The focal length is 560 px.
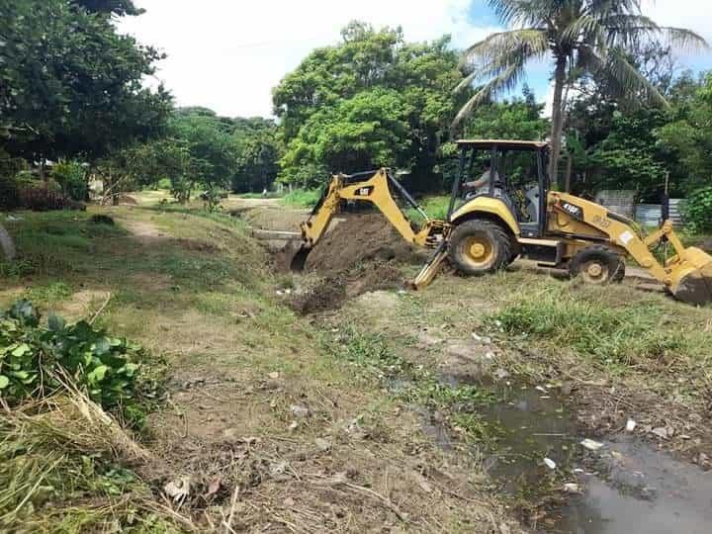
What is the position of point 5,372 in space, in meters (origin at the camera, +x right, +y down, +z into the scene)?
(-2.36, 0.71, 3.74)

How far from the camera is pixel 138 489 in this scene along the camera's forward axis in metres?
3.17

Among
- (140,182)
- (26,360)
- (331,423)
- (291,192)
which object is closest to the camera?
(26,360)

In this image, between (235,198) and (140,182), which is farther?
(235,198)

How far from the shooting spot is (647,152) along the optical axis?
823 inches

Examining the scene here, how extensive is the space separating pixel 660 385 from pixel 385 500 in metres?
3.93

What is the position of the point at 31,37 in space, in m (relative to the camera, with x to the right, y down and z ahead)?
(-4.90, -3.47, 8.38)

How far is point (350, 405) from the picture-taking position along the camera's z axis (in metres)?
5.08

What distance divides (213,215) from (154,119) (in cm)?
1015

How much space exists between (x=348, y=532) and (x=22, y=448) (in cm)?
190

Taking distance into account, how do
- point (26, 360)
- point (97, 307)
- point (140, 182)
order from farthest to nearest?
point (140, 182) → point (97, 307) → point (26, 360)

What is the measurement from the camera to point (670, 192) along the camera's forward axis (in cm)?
2066

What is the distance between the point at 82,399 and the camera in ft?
12.0

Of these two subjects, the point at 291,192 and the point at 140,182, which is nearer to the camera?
the point at 140,182

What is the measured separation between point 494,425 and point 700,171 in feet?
47.5

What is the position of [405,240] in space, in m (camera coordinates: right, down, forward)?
(1.09, -0.57, 12.09)

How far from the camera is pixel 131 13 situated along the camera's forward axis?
16.9 meters

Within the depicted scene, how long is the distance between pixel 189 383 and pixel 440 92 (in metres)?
26.3

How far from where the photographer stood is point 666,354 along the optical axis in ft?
21.1

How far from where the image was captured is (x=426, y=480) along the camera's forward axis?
12.9 ft

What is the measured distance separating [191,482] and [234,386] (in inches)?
64.5

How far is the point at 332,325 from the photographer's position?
839 cm

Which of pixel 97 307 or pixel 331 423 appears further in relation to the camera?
pixel 97 307
